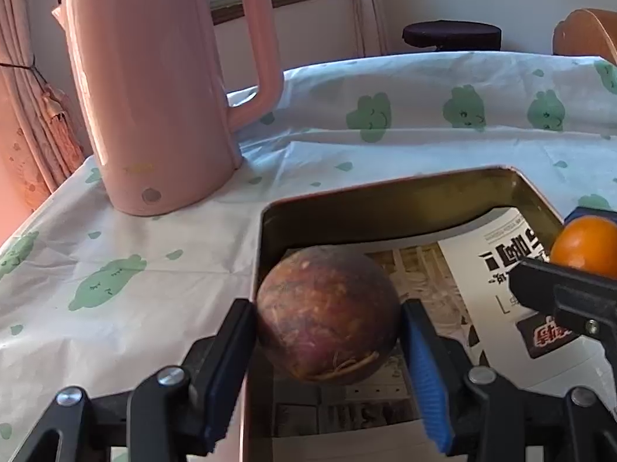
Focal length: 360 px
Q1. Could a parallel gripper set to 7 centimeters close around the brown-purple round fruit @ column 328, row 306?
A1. Yes.

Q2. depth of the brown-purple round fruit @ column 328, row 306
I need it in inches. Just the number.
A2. 3.8

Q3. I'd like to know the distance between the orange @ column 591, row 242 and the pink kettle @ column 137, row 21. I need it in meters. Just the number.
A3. 0.296

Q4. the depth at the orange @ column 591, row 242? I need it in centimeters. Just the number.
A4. 9.3

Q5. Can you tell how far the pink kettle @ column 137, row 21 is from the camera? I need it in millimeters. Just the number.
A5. 207

